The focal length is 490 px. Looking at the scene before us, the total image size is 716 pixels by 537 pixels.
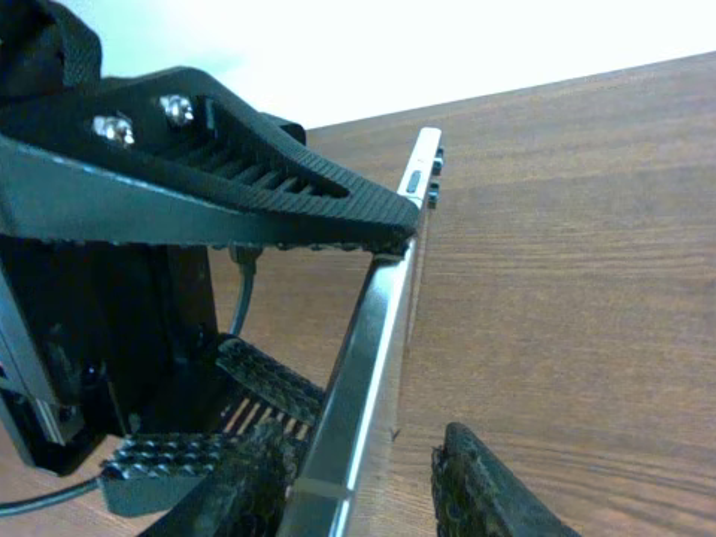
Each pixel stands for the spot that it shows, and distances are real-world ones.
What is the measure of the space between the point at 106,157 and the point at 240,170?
0.094 ft

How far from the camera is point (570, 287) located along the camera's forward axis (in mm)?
361

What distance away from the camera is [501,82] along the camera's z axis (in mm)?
539

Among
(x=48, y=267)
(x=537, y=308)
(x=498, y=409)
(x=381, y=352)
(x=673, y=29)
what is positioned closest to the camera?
(x=381, y=352)

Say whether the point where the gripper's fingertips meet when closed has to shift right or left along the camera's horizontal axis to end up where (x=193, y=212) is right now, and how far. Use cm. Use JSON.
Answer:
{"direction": "left", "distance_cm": 3.1}

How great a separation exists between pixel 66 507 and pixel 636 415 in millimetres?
503

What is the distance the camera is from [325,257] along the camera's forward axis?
514 mm

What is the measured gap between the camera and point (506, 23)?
0.484m

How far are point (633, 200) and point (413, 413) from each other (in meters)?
0.241

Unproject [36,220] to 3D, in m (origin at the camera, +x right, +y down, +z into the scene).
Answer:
(-0.058, -0.009, 0.088)

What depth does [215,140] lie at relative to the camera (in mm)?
117

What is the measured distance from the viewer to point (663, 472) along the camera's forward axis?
26.6 cm

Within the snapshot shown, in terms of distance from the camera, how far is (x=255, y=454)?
7.6cm

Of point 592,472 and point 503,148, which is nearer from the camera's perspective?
point 592,472

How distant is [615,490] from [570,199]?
9.23 inches

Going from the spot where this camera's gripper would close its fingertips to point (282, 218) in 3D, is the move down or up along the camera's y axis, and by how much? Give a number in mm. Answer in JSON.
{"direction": "up", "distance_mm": 44}

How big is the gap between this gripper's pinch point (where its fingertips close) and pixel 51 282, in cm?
7.7

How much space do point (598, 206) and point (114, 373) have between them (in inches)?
14.85

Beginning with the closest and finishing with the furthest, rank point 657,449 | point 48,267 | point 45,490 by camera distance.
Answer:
1. point 48,267
2. point 657,449
3. point 45,490

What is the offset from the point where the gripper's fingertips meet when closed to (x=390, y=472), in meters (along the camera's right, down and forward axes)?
(0.021, 0.108, 0.244)

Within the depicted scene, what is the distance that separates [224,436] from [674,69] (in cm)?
50.9

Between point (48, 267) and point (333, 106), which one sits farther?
point (333, 106)

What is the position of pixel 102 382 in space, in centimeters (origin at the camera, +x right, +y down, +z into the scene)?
(-7.0, 3.1, 13.3)

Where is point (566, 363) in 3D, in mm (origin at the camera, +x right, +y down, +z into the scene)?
(142, 65, 328)

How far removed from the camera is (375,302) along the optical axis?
3.72 inches

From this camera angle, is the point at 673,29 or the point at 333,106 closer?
the point at 673,29

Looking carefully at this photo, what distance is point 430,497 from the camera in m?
0.316
